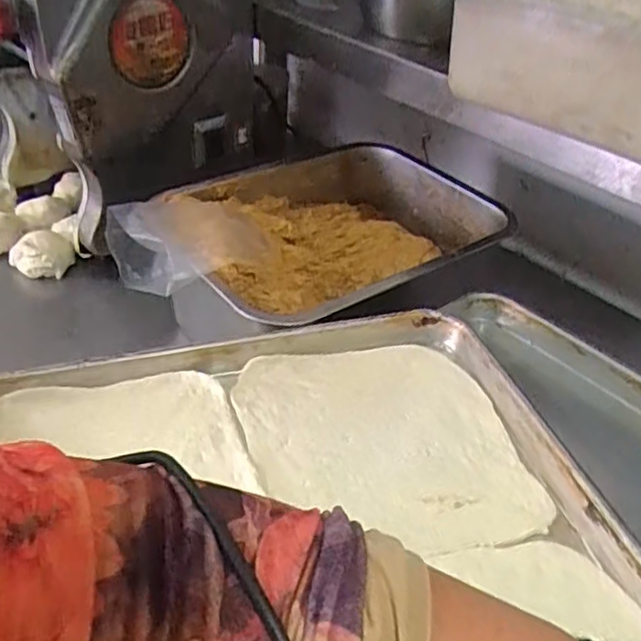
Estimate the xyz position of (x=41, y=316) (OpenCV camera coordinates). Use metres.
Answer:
(-0.341, -0.005, 0.789)

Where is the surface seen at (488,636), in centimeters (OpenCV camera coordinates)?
(5.7, 10.7, 21.8)

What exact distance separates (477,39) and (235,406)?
13.95 inches

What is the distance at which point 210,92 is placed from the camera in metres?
0.84

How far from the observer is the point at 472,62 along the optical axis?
546mm

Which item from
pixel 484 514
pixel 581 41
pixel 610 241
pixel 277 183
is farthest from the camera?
pixel 610 241

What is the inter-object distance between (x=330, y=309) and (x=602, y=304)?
21.08 inches

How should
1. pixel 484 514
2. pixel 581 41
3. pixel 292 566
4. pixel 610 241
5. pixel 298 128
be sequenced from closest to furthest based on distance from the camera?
pixel 292 566 → pixel 484 514 → pixel 581 41 → pixel 610 241 → pixel 298 128

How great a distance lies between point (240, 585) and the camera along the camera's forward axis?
0.21 metres

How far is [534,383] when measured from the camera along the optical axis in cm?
60.5

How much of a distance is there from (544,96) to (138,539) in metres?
0.47

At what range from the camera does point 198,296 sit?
0.72m

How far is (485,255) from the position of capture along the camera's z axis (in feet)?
3.07

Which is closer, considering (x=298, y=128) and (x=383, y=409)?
(x=383, y=409)

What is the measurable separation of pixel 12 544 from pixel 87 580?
0.078ft

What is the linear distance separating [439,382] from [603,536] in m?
0.17

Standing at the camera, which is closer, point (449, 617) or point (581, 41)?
point (449, 617)

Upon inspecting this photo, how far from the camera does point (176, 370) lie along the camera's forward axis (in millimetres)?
503

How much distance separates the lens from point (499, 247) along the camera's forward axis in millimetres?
935

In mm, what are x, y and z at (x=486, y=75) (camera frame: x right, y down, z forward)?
(140, -207, 545)

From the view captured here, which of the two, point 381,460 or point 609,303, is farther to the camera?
point 609,303

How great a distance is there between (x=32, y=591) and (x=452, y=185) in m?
0.69

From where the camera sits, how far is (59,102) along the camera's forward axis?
0.64 metres
